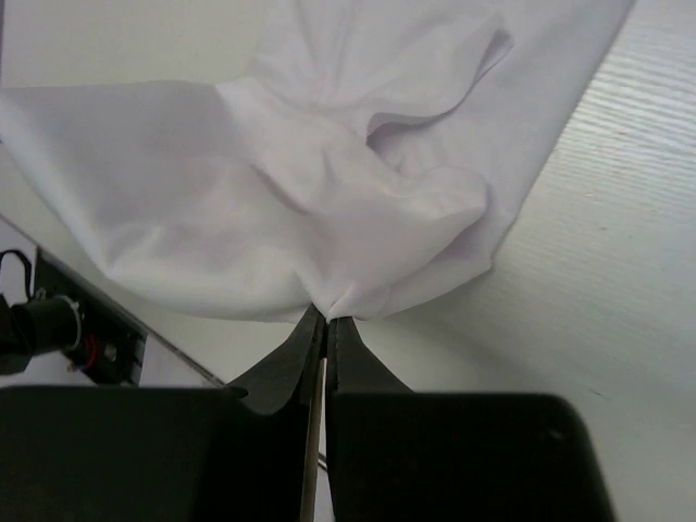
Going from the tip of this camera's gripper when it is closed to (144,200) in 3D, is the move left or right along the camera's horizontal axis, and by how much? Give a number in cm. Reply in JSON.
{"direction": "left", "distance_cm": 8.7}

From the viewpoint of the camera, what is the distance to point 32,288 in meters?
0.57

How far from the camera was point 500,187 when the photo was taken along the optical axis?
26.2 centimetres

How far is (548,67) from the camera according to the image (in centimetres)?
24.2

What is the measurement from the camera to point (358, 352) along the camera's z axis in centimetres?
9.8

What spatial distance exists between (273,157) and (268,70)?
0.314 ft

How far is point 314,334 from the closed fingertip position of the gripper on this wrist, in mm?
38

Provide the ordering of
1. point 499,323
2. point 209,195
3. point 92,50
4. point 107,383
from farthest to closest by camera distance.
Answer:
point 107,383
point 92,50
point 499,323
point 209,195

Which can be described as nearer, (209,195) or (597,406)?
(209,195)

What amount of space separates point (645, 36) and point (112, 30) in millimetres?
463

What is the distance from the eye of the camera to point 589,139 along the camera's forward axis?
236 mm

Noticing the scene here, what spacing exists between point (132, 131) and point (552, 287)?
24.9 cm

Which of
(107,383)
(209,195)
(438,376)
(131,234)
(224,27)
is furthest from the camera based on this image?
(107,383)

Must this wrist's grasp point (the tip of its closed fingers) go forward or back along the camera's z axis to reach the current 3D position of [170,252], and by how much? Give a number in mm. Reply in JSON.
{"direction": "forward", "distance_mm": 24}

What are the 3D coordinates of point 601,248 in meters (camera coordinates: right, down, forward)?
(0.144, -0.011, 0.239)

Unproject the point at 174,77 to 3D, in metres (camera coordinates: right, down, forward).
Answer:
(-0.161, -0.176, 0.392)

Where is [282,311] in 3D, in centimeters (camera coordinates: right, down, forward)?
(-2.5, 1.7, 16.1)

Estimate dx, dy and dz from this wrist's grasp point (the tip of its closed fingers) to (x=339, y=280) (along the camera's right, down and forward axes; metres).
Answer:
(0.003, -0.012, 0.003)

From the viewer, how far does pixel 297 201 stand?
262 mm

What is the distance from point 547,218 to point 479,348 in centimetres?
9.3

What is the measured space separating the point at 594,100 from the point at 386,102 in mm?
124

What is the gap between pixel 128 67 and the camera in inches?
16.61

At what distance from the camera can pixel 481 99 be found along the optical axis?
0.860ft

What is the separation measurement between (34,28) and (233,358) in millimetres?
465

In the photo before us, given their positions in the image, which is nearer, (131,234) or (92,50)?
(131,234)

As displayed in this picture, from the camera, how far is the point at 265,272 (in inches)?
6.46

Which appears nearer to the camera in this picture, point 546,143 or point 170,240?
point 170,240
